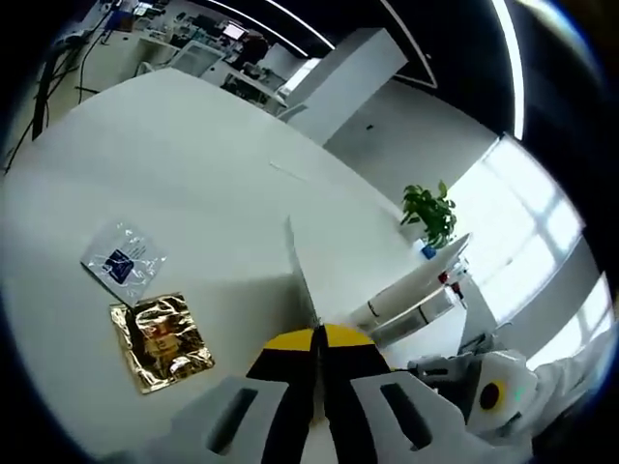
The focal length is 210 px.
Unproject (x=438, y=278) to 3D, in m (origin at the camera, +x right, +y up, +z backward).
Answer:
(0.165, -0.061, -0.231)

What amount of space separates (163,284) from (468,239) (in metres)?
0.288

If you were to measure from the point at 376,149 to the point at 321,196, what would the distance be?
9.707 ft

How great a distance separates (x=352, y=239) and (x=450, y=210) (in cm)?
80.7

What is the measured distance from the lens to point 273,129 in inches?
26.81

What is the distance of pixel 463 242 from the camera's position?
171 millimetres

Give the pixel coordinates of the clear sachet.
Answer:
[121,263]

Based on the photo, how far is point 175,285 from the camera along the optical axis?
0.134m

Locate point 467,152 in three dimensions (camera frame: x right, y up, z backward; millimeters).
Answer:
(2065, 1081, -2029)

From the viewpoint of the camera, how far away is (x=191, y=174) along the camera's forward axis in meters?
0.231

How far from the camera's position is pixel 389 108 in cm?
295.1

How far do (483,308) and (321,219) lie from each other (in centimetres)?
242.4

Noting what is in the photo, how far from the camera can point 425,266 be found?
0.665 ft

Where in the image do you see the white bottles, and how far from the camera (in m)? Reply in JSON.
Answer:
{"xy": [411, 295], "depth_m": 0.217}

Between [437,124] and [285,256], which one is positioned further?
[437,124]

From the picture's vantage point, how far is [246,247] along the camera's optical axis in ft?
0.719

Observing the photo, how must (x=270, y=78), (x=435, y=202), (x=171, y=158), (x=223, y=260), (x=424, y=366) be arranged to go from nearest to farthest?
(x=424, y=366) → (x=223, y=260) → (x=171, y=158) → (x=435, y=202) → (x=270, y=78)

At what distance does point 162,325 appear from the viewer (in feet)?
0.344

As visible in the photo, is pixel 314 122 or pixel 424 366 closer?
pixel 424 366
